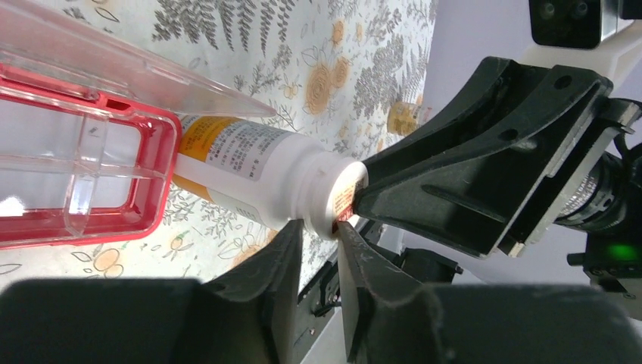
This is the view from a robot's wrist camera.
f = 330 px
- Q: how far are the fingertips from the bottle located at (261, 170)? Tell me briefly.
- Approximately 36 millimeters.
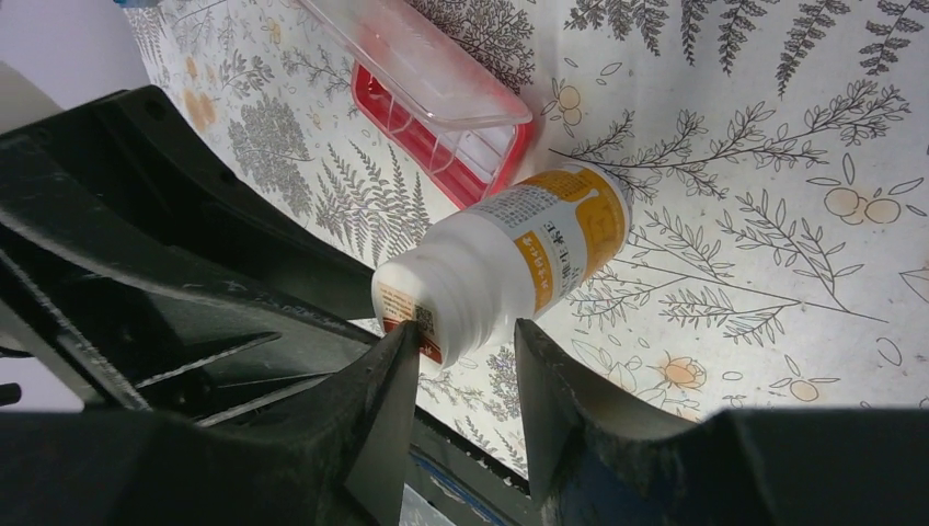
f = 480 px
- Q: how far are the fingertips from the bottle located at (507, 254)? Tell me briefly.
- Approximately 27 millimeters.
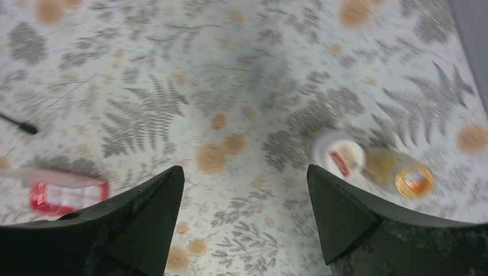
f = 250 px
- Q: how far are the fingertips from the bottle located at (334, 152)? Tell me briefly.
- Approximately 132 millimeters.
